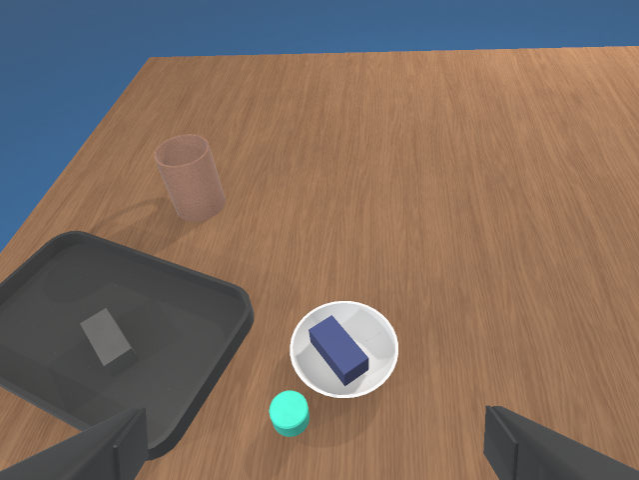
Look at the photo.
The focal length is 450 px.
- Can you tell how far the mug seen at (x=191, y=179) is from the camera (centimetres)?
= 58.9
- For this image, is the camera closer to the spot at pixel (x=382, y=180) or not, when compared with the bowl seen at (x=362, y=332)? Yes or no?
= No.
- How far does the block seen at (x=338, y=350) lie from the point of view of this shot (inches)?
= 17.8
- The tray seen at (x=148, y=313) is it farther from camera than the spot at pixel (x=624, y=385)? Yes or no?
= Yes.
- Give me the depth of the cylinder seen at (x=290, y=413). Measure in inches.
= 16.6
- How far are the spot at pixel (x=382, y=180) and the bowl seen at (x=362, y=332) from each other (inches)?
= 10.4
